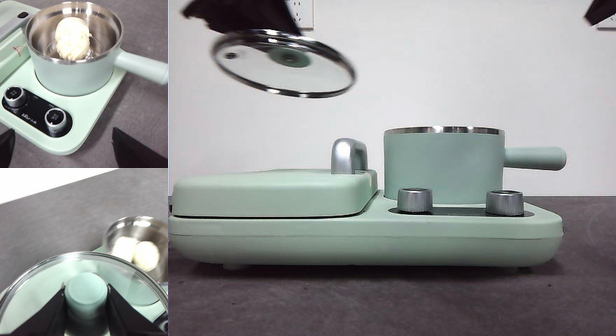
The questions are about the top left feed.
Input: How far back from the lens is the ridged bun at (72, 39) in centimetres?
Output: 30.0 centimetres
Input: Relative to the hand, does the steamer at (72, 79) fall on the left or right?
Output: Right
Input: If the jaws kept going straight ahead, would they pass within 2 centimetres of the ridged bun at (72, 39)? Write 1 for yes and 0 for no.
Output: 0
Input: What is the remaining forward travel for the fingers to reach the steamer at (72, 79) in centimetres?
Output: 16.7 centimetres
